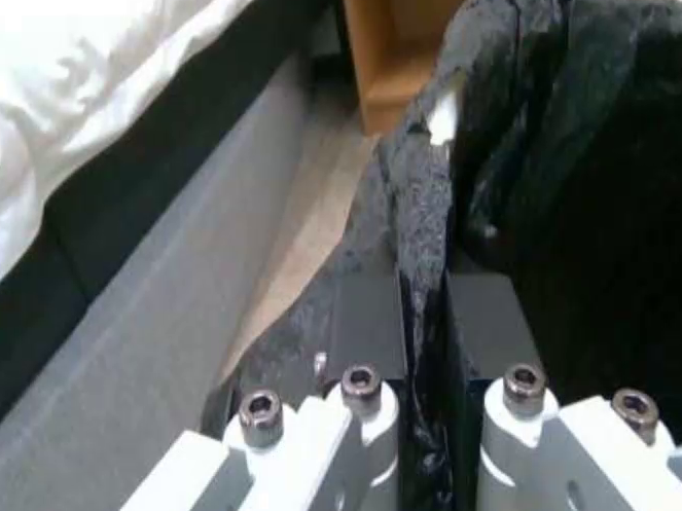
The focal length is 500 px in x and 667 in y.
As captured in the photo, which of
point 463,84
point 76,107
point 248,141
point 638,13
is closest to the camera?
point 463,84

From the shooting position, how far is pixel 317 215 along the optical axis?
0.954m

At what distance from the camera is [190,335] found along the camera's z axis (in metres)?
0.668

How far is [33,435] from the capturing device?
1.553 ft

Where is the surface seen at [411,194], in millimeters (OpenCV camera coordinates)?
(17, -11, 117)

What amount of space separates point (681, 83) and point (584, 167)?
0.139ft

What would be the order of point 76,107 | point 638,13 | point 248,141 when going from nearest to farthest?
point 638,13 → point 76,107 → point 248,141

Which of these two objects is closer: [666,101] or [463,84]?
[463,84]

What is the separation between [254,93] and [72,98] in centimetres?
42.8

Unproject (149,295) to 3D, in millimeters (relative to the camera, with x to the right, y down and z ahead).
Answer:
(-224, 35, 605)

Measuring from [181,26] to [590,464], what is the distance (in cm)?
62.8

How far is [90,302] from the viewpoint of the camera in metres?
0.547

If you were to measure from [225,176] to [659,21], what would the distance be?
2.191 feet

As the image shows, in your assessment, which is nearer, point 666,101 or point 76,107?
point 666,101

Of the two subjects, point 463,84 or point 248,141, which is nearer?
point 463,84

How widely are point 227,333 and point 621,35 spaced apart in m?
0.657

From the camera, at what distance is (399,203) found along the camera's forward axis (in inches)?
4.79

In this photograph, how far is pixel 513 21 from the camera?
0.487 feet

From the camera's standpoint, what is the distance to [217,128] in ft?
2.503

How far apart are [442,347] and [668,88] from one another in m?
0.127

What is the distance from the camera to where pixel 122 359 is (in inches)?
22.27

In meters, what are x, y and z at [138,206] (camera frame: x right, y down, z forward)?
(-0.238, -0.044, 0.608)

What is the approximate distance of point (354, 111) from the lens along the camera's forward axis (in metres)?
1.246
